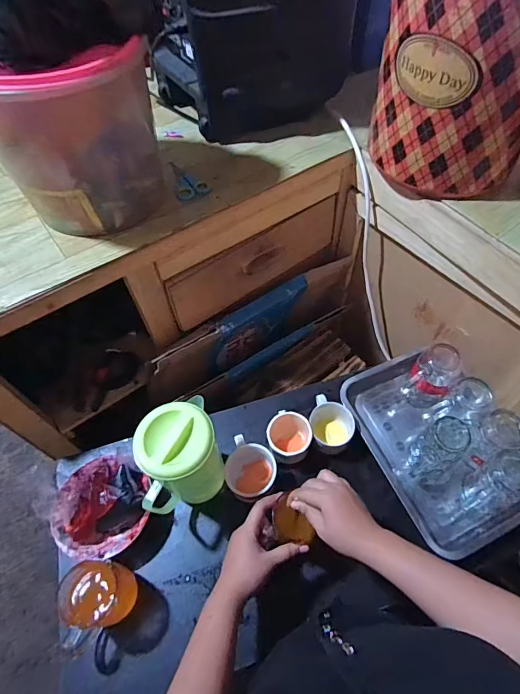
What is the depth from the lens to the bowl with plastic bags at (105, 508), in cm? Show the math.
Edge pixels: (101, 455), (101, 559)
Physical size parallel to the image plane ≈ 16.8 cm
Size in the image = 559 - 455 = 104 px
Focal length ≈ 410 px
Depth = focal length · physical size / size in the image = 410 · 16.8 / 104 = 66.2 cm
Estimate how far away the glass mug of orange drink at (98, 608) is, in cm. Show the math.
Edge pixels: (79, 563), (79, 645)
Physical size parallel to the image plane ≈ 11.4 cm
Size in the image = 645 - 563 = 82 px
Depth = focal length · physical size / size in the image = 410 · 11.4 / 82 = 57.0 cm
